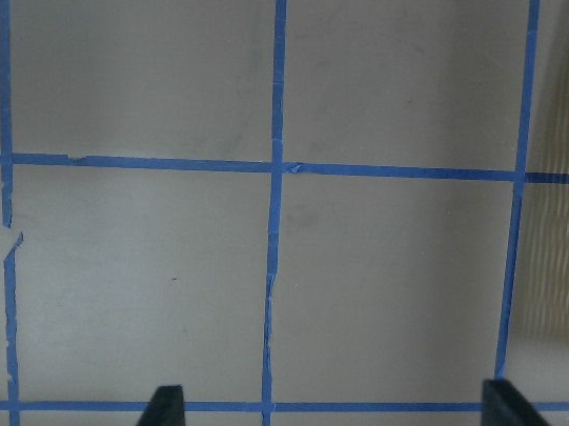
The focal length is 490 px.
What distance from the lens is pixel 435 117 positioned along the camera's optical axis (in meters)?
0.46

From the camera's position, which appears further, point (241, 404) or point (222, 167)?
point (241, 404)

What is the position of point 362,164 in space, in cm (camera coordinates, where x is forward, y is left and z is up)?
(46.5, -7.4, 4.6)

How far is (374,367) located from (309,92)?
279 mm

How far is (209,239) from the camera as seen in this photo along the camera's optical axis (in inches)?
18.36

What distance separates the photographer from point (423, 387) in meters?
0.50

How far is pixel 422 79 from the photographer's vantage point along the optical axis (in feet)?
1.50

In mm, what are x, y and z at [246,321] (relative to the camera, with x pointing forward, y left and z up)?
(479, 37, -106)

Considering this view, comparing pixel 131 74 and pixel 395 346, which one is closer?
pixel 131 74

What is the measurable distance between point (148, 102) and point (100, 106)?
43 millimetres

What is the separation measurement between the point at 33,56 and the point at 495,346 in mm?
521

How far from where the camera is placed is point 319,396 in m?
0.49

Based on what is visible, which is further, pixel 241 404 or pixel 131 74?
pixel 241 404

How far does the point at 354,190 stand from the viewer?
0.47 metres

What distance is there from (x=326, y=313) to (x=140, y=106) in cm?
26.3

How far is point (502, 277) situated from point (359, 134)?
205 mm

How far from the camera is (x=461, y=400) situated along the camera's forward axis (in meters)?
0.50

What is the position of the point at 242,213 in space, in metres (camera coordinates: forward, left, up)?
(0.464, 0.040, 0.000)

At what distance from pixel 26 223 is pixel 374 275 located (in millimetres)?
332

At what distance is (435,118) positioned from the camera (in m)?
0.46

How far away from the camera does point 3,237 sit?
45.6 cm
